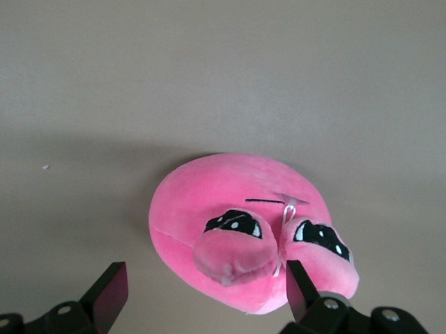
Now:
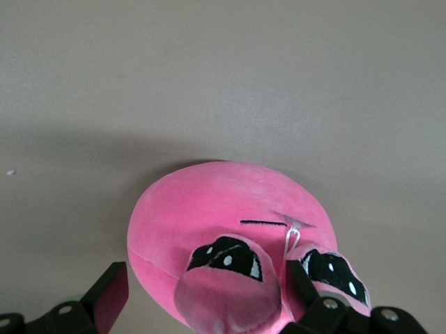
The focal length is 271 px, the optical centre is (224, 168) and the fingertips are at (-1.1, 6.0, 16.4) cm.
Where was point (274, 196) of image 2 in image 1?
[274, 180]
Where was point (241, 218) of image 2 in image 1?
[246, 197]
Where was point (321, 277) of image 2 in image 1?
[313, 240]
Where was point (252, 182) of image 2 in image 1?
[255, 169]
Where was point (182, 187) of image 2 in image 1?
[195, 174]
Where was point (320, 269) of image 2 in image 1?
[312, 235]
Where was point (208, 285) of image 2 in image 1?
[219, 241]
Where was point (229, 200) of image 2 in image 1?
[236, 182]
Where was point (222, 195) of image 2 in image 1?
[230, 179]
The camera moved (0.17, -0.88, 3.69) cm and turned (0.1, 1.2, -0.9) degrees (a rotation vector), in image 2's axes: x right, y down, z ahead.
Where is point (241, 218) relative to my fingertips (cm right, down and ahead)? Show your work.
Same point in image 1: (246, 197)
Lens distortion: small
Without the rotation = (246, 197) rotated by (-0.1, -1.2, 0.9) degrees = (240, 198)
Shift in y = 198 - 218 = -20 px
Pixels from centre = 198 - 168 = 30 px
Depth = (focal length · move down - pixels from centre · move ahead) / shift = (271 · (-0.88) - 30 · 3.69) / (-20) = (-238.48 - 110.7) / (-20) = -349.18 / (-20) = 17.5 cm
Right of the camera = (x - centre x) · depth / focal length = (241 - 224) · 17.5 / 271 = 1.1 cm
Down from the camera = (y - centre y) · depth / focal length = (218 - 168) · 17.5 / 271 = 3.2 cm
Offset = (right, down, depth) - fingertips = (1.1, 3.2, 17.5) - (-1.1, 6.0, 16.4) = (2.2, -2.8, 1.1) cm
Would the fingertips close on that exact spot? no
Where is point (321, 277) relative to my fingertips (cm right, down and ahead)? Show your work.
Same point in image 1: (313, 240)
Lens distortion: small
Without the rotation = (313, 240) rotated by (-0.1, -1.2, 0.9) degrees = (306, 241)
Shift in y = 241 - 277 = -36 px
Pixels from centre = 241 - 168 = 73 px
Depth = (focal length · move down - pixels from centre · move ahead) / shift = (271 · (-0.88) - 73 · 3.69) / (-36) = (-238.48 - 269.37) / (-36) = -507.85 / (-36) = 14.1 cm
Right of the camera = (x - centre x) · depth / focal length = (321 - 224) · 14.1 / 271 = 5.0 cm
Down from the camera = (y - centre y) · depth / focal length = (277 - 168) · 14.1 / 271 = 5.7 cm
Offset = (right, down, depth) - fingertips = (5.0, 5.7, 14.1) - (-1.1, 6.0, 16.4) = (6.1, -0.3, -2.3) cm
Would the fingertips close on that exact spot? no
